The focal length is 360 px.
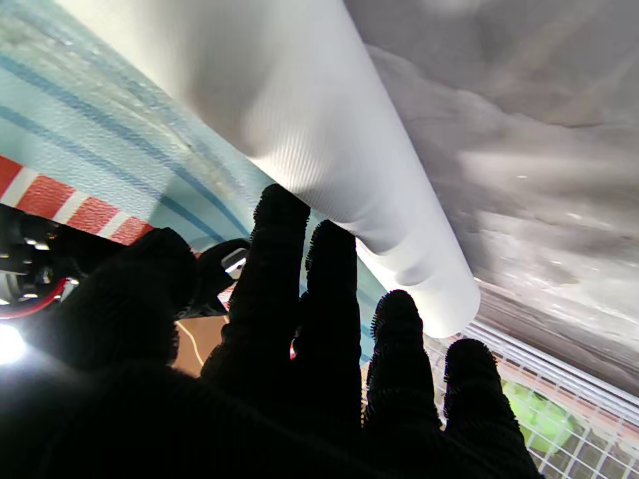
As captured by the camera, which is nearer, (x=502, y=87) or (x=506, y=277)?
(x=502, y=87)

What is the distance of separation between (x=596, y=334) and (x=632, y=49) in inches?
8.39

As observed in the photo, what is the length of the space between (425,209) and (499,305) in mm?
203

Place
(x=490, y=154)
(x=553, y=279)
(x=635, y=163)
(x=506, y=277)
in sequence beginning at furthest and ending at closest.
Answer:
1. (x=506, y=277)
2. (x=553, y=279)
3. (x=490, y=154)
4. (x=635, y=163)

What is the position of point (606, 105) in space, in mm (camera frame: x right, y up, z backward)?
(59, 27, -74)

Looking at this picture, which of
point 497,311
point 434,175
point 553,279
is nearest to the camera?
point 434,175

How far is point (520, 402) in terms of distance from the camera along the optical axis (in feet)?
1.08

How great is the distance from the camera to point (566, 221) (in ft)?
0.40

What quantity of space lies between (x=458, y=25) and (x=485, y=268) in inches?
6.84

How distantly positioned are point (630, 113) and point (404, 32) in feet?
0.17

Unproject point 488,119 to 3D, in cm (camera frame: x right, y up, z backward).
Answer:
(4.6, 3.3, -9.9)

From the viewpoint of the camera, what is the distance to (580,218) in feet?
0.38

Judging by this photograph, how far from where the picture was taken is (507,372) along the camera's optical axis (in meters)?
0.34

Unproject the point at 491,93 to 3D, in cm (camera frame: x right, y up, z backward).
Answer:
(4.2, 3.6, -8.9)

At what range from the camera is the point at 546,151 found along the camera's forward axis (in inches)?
3.78

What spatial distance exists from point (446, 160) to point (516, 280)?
11.8 cm

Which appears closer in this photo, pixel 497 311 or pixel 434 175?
pixel 434 175

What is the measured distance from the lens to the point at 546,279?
0.18 metres

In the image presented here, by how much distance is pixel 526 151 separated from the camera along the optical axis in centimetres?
10.1

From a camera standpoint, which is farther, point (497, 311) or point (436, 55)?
point (497, 311)

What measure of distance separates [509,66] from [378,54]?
0.04 metres

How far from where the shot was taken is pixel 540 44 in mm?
70

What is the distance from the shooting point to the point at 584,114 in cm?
7.9
